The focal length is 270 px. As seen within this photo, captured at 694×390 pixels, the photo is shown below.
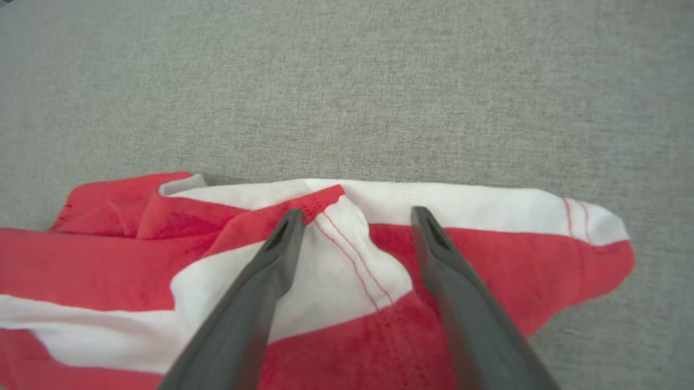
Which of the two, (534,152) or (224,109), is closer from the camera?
(534,152)

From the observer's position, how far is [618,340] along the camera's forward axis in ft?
0.315

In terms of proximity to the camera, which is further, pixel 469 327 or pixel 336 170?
pixel 336 170

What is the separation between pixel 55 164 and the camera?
19.3 centimetres

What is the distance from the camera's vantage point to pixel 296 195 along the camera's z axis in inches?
4.70

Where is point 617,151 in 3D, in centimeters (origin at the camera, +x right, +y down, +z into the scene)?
(11.2, -1.7, 10.5)

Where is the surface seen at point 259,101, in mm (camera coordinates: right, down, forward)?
(-48, -52, 150)

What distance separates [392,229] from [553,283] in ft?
0.196

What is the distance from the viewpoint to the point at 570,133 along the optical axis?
0.361 ft

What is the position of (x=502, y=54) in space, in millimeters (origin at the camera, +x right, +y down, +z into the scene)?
(74, -65, 123)

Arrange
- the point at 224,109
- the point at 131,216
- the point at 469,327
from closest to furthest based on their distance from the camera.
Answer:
the point at 469,327
the point at 131,216
the point at 224,109

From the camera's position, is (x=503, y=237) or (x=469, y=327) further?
(x=503, y=237)

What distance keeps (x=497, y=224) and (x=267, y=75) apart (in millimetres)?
139

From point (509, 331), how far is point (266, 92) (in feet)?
0.495

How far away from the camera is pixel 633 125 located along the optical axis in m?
0.105

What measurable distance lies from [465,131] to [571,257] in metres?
0.063

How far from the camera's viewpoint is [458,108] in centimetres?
12.3

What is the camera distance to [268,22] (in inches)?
6.31

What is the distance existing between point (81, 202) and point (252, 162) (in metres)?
0.097

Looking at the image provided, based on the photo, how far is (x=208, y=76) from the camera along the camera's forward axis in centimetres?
16.4

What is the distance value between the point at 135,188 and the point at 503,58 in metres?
0.191

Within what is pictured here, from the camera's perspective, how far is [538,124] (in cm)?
11.4

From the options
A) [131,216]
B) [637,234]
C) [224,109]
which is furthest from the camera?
[224,109]
